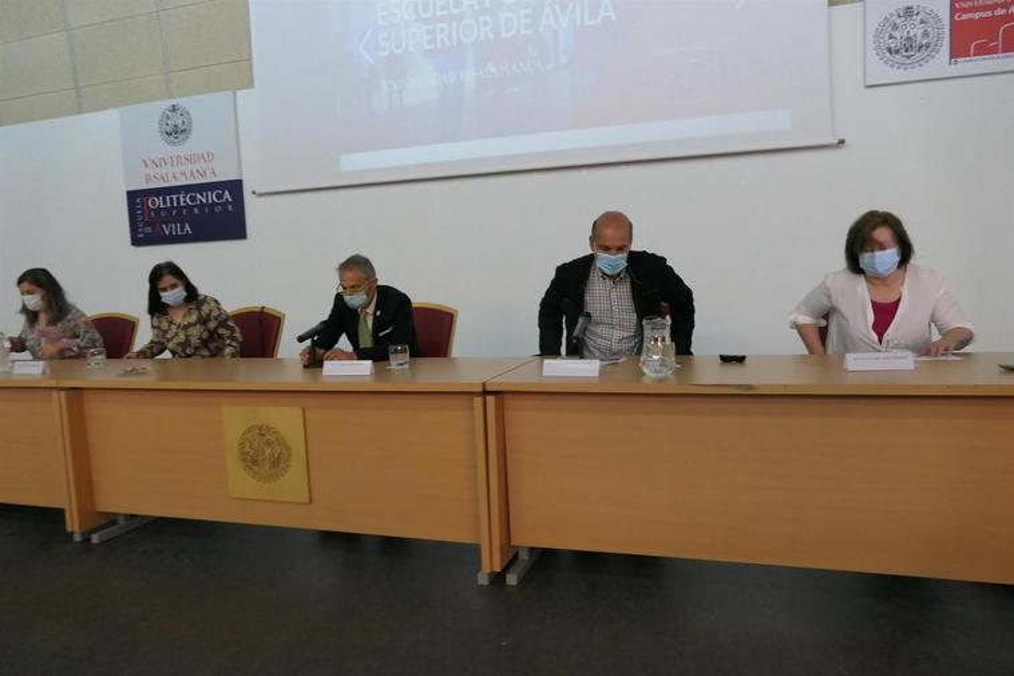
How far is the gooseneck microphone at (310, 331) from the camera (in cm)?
209.2
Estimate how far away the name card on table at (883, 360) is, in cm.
158.5
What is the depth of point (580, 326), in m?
2.010
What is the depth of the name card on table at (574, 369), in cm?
174.1
